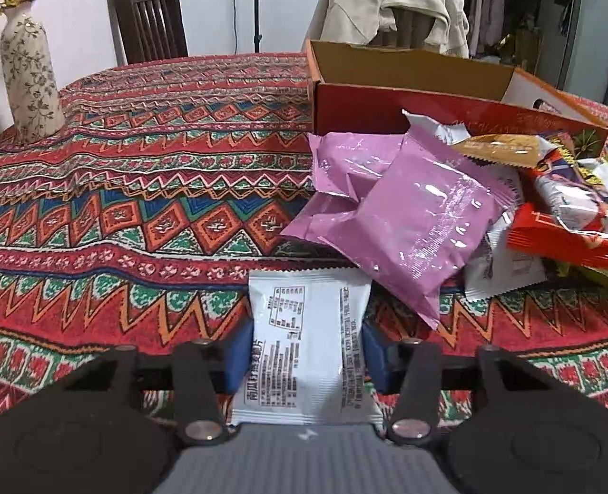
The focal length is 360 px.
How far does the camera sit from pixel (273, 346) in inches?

5.6 inches

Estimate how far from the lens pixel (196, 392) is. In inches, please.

2.9 inches

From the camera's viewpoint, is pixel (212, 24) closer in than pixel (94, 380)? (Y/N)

N

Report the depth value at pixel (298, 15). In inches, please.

62.5 inches

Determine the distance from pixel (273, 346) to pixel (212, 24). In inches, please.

62.7 inches

